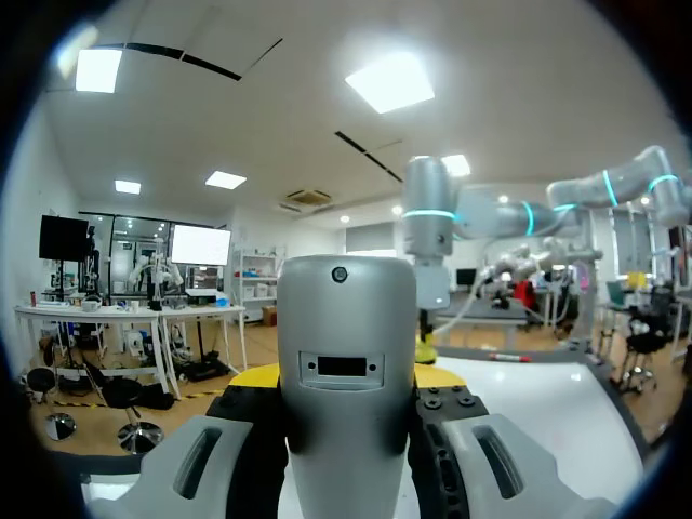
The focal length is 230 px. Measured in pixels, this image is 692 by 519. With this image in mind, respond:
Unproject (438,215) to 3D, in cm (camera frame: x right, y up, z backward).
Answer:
(15.3, 9.2, -37.6)

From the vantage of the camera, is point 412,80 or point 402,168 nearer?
point 412,80

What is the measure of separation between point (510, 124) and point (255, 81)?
264.4cm

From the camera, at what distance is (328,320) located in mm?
69

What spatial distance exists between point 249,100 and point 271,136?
27.38 inches

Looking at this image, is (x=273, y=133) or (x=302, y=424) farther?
(x=273, y=133)

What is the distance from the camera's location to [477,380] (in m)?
0.456

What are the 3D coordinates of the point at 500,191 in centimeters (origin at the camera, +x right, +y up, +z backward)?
(270.2, 138.3, -337.3)

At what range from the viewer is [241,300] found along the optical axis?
4.162 meters

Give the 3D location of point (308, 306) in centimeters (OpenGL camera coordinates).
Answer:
(-1.3, -1.2, -7.0)

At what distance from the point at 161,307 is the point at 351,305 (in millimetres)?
2008

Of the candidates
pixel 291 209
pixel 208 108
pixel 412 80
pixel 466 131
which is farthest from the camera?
pixel 291 209

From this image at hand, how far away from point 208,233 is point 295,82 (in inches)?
64.20

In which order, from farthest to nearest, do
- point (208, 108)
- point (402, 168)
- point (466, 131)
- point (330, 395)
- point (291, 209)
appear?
point (291, 209), point (402, 168), point (466, 131), point (208, 108), point (330, 395)

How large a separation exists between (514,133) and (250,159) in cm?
346.8

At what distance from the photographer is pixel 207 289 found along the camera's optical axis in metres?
1.920

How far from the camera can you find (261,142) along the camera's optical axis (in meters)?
2.360

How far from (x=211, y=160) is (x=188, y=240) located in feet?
5.164

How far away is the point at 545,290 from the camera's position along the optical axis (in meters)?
3.088

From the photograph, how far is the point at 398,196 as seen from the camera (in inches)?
169.21

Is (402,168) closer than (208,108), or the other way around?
(208,108)

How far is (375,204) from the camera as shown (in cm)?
466.0

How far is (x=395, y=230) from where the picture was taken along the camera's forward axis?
5.338 metres
